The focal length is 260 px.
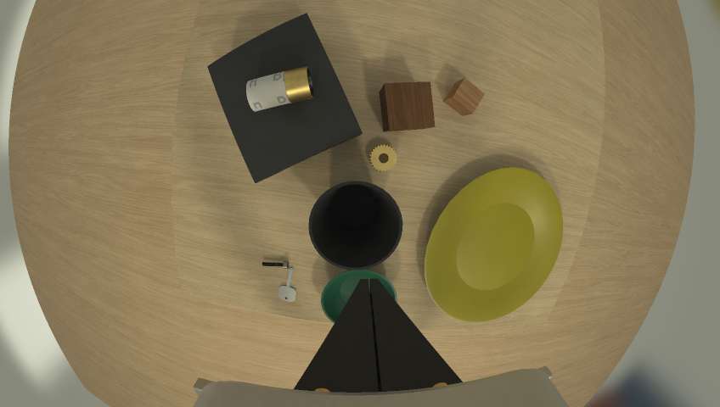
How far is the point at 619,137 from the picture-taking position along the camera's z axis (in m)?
1.221

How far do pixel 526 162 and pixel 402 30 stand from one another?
26.0 centimetres

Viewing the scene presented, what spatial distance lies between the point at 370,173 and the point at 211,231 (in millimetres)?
246

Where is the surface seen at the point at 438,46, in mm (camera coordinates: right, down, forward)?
(105, -211, 292)

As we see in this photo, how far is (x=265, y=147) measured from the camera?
258 millimetres

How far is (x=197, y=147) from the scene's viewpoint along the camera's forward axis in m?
0.310

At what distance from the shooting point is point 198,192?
32.4 cm

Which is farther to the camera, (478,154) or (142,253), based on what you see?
(142,253)

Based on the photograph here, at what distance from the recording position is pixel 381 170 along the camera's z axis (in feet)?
1.036

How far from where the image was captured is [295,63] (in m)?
0.239

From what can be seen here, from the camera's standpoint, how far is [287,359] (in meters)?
1.494

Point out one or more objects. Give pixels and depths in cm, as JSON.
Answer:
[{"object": "cube", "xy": [407, 106], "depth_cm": 26.2}, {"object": "bolt", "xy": [282, 264], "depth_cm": 34.5}, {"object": "key", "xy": [288, 289], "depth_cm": 36.0}, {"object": "gear", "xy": [389, 160], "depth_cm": 31.3}, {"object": "block", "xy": [464, 97], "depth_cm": 27.8}, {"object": "box", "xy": [289, 123], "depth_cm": 25.4}]

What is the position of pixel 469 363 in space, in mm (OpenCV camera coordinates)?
(825, 1210, 1581)

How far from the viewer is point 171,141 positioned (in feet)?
3.739

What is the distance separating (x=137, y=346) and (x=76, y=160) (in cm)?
169.7

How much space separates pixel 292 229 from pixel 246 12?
1.044 feet

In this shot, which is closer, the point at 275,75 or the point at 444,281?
the point at 275,75

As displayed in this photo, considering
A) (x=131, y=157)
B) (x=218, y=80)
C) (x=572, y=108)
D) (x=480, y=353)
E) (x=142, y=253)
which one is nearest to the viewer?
(x=218, y=80)
